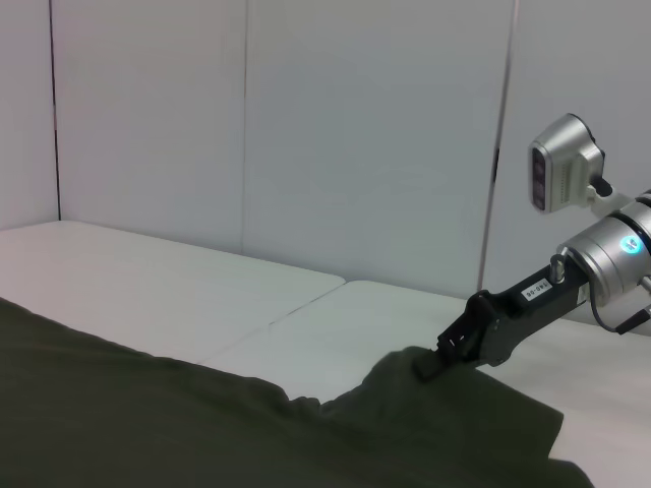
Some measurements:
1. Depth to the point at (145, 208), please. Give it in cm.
approx. 107.5 cm
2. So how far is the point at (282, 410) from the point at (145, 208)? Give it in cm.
approx. 66.9 cm
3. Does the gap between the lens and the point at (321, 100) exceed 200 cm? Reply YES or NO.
NO
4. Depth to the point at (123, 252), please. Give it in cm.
approx. 96.6 cm
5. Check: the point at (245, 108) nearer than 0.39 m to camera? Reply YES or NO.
NO
